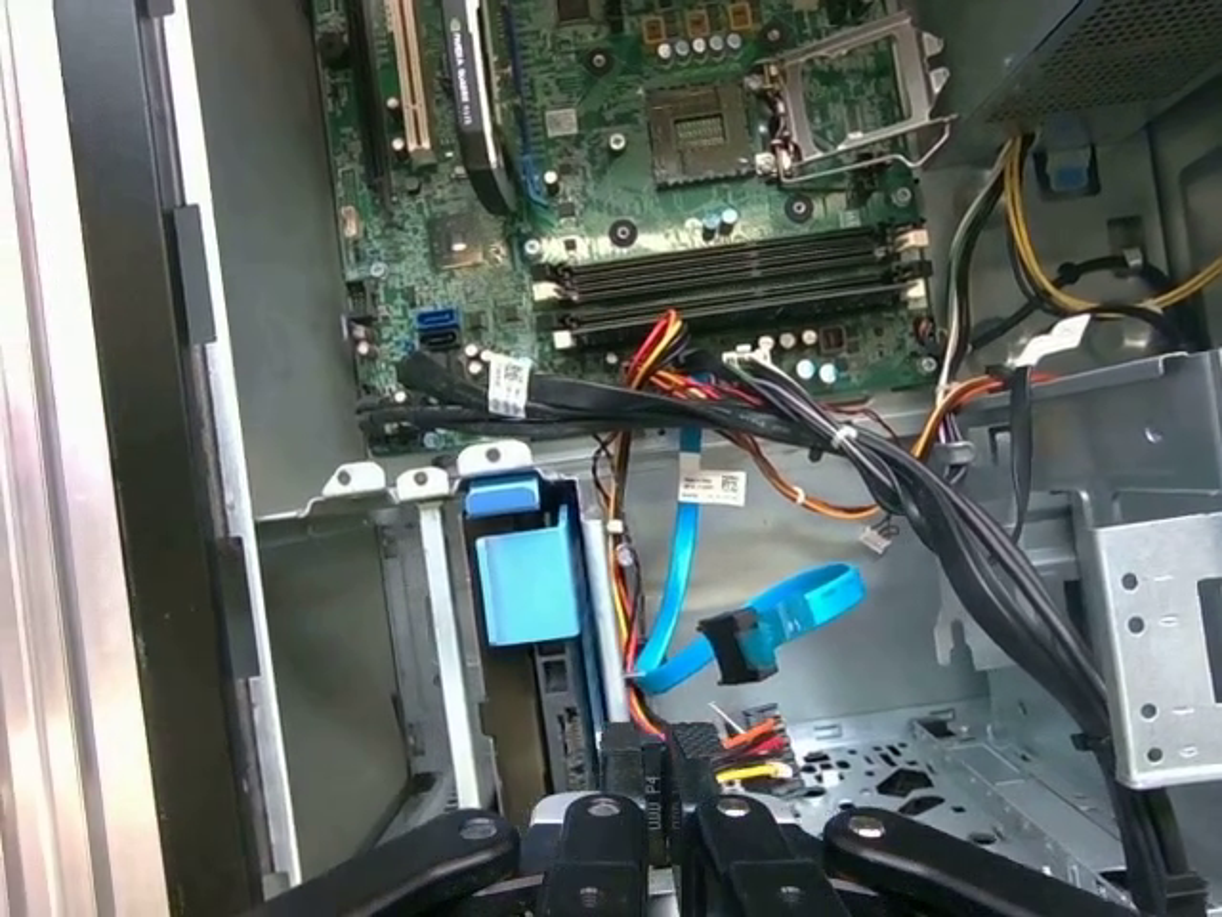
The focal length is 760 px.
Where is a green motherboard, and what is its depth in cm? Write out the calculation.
Pixel: (554, 167)
Edge pixels: (336, 203), (915, 192)
Size in the image = √((915 - 336)² + (203 - 192)²) = 579 px
True size ≈ 24.8 cm
Distance = focal length · true size / size in the image = 760 · 24.8 / 579 = 32.6 cm
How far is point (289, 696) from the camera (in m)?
0.229
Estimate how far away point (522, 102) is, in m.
0.324
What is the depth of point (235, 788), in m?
0.166
